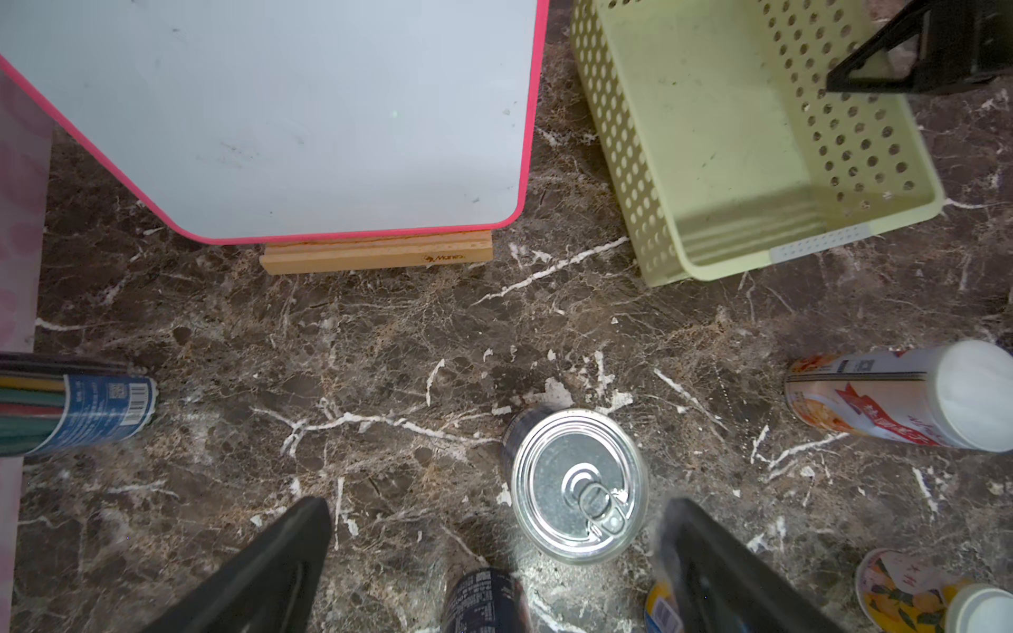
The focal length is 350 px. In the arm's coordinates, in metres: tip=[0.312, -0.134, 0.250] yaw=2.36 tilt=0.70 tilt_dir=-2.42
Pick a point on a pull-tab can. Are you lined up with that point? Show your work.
Pull-tab can: pixel (575, 471)
Spot straight below the gripper: (481, 437)
Gap right in the image ≈ 0.058 m
Gap up in the image ≈ -0.012 m
Image right, in the arm's axes = (cos(yaw), sin(yaw)) = (cos(2.36), sin(2.36)) = (-0.710, 0.704)
Image up, in the arm's axes = (-sin(yaw), cos(yaw)) = (-0.704, -0.710)
Move = gap right · image right + gap up · image up = 0.058 · (-0.710, 0.704) + (-0.012) · (-0.704, -0.710) = (-0.033, 0.049) m
New position = tip + move = (0.312, -0.134) + (-0.033, 0.049) = (0.279, -0.085) m
Distance to move = √((-0.033)² + 0.049²) = 0.059 m
Lined up (within 0.02 m)? 0.059 ≥ 0.02, so no
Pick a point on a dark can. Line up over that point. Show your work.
Dark can: pixel (487, 607)
Spot straight below the gripper: (481, 437)
Gap right in the image ≈ 0.005 m
Gap up in the image ≈ -0.104 m
Image right, in the arm's axes = (cos(yaw), sin(yaw)) = (cos(2.36), sin(2.36)) = (-0.710, 0.704)
Image up, in the arm's axes = (-sin(yaw), cos(yaw)) = (-0.704, -0.710)
Move = gap right · image right + gap up · image up = 0.005 · (-0.710, 0.704) + (-0.104) · (-0.704, -0.710) = (0.070, 0.077) m
New position = tip + move = (0.312, -0.134) + (0.070, 0.077) = (0.382, -0.057) m
Distance to move = √(0.070² + 0.077²) = 0.104 m
Lined up already (within 0.02 m)? 0.104 ≥ 0.02, so no
